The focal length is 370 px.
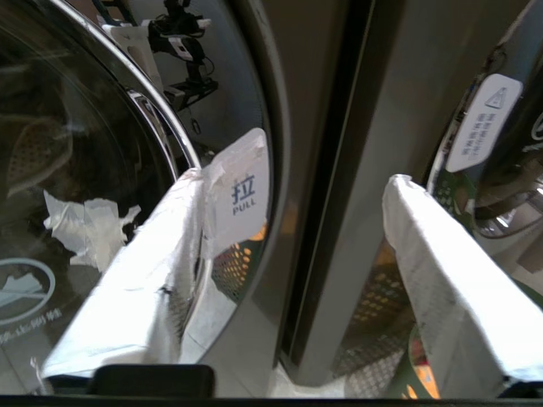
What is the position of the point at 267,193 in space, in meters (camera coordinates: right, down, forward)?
(-0.004, -0.007, 0.270)

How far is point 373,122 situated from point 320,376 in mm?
486

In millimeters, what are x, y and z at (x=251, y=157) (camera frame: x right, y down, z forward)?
(-13, -30, 240)

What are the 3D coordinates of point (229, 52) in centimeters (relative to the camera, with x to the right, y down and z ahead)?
(-2.2, -7.9, 19.3)

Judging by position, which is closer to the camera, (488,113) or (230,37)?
(230,37)

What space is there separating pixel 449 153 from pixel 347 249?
14.4cm

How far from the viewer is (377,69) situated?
0.922 ft

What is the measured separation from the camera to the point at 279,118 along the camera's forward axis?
0.779ft

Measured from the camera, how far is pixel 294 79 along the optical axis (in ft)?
0.74

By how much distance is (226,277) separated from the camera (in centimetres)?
29.9

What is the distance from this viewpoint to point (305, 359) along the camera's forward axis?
587 mm

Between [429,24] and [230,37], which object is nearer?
[230,37]

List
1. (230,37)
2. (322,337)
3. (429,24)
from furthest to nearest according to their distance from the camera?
(322,337) > (429,24) > (230,37)

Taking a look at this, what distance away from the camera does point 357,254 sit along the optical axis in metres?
0.42

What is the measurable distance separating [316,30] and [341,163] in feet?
0.49

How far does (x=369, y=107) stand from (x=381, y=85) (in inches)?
0.81

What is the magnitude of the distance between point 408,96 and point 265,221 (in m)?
0.15

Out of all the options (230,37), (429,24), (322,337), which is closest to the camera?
(230,37)

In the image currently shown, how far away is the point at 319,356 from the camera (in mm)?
582

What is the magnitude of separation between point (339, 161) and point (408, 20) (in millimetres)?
129

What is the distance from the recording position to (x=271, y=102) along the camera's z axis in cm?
22.6

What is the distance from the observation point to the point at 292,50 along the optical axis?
0.21 m

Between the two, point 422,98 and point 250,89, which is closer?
point 250,89
